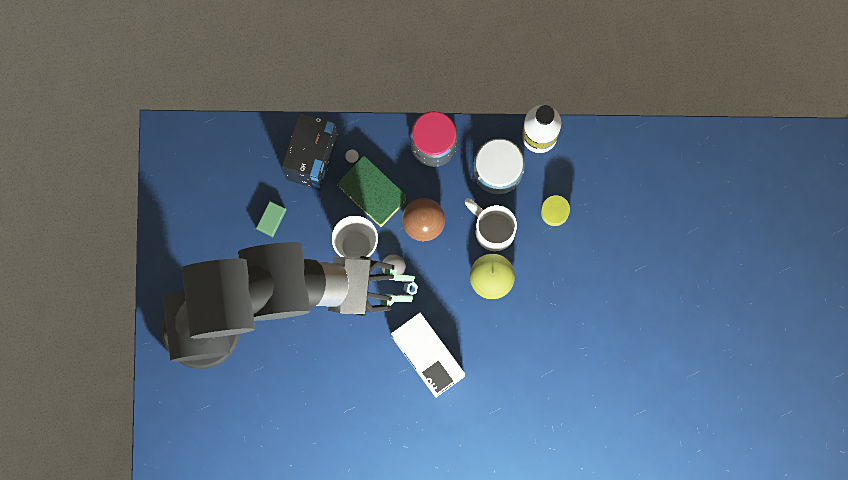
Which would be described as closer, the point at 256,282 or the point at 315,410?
the point at 256,282

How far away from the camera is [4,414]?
227.82 inches

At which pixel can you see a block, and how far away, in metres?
(271,218), 5.005 metres

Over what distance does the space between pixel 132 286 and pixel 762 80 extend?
129.2 cm

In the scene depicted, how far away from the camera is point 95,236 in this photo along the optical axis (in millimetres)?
5825

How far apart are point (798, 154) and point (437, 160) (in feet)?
2.011

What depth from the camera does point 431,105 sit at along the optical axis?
5854mm

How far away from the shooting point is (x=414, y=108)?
5.853 metres

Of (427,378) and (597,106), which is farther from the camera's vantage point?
(597,106)

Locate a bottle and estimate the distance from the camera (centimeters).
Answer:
(541, 128), 486.5 centimeters

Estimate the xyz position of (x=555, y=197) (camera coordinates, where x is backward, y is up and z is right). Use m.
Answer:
(-4.990, 0.071, 0.219)

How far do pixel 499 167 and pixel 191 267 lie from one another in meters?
0.678

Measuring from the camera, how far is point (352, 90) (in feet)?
19.217

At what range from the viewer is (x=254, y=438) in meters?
4.987

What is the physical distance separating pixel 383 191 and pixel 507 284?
0.261 metres

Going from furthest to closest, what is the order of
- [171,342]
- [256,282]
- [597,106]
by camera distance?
[597,106] → [171,342] → [256,282]

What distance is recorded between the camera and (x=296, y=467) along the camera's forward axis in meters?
4.982

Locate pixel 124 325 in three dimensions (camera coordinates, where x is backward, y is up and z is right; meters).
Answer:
(-5.806, -0.166, -0.580)

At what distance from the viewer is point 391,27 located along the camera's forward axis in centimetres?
587.1
